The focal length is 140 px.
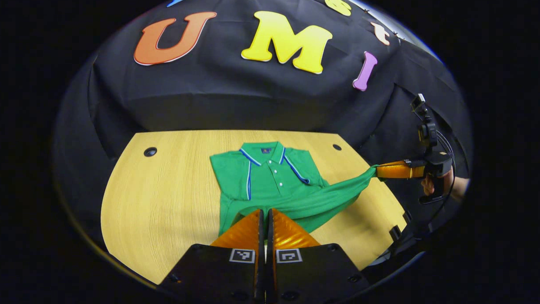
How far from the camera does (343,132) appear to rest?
0.776 meters

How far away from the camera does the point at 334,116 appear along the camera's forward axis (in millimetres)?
672

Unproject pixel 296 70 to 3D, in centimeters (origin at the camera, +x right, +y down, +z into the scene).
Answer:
(10.4, -35.9, 45.3)

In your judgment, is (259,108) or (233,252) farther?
(259,108)

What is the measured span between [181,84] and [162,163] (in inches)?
12.21

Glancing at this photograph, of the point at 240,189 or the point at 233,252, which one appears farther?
the point at 240,189

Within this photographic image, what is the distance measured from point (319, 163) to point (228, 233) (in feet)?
1.596

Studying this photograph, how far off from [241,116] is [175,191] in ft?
1.289

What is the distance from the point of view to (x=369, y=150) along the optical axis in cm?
81.5

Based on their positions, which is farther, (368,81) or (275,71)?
(368,81)

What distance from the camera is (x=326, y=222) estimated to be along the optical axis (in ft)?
1.005

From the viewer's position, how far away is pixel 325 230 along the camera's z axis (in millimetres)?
284

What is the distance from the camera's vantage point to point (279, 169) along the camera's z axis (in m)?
0.447

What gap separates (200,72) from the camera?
362 mm

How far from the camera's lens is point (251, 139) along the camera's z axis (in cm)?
55.7

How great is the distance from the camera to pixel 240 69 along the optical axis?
15.77 inches

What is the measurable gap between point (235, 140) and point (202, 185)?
0.828 ft

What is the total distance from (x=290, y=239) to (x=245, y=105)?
20.23 inches

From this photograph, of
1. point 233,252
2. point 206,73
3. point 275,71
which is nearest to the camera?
point 233,252

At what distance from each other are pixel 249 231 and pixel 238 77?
49.7 cm

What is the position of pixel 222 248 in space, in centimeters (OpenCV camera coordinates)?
(-2.9, 6.6, 6.3)

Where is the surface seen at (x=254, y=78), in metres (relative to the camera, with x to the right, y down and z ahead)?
(-0.052, -0.296, 0.440)

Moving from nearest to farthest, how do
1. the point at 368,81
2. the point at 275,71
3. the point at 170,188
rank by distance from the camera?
1. the point at 170,188
2. the point at 275,71
3. the point at 368,81
